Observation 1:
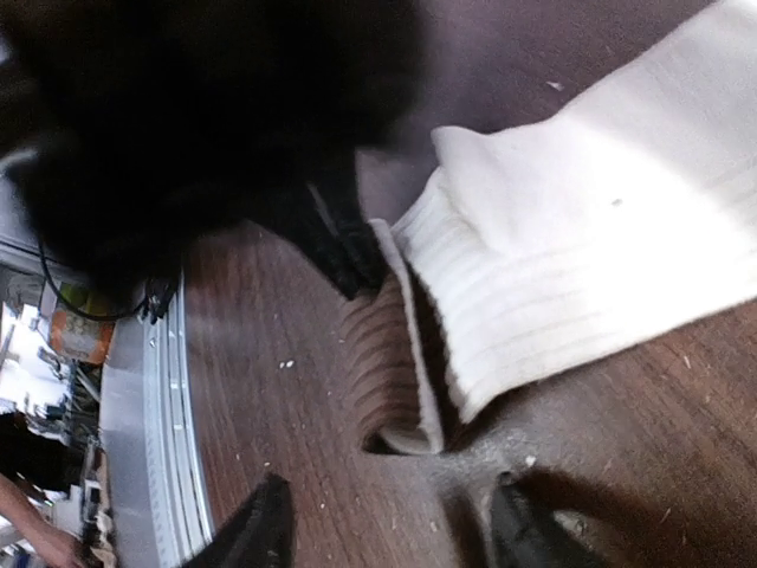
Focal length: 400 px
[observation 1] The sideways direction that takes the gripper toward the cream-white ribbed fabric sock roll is right.
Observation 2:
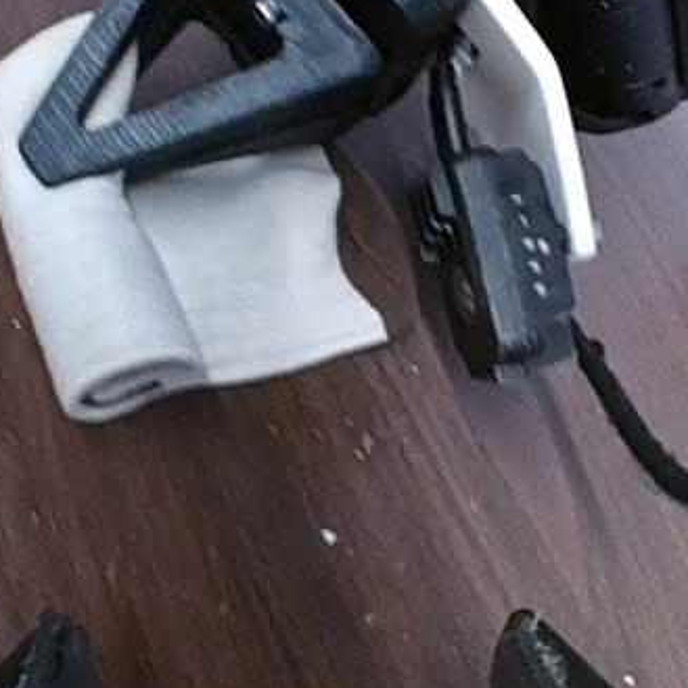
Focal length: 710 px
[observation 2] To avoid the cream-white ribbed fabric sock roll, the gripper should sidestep right.
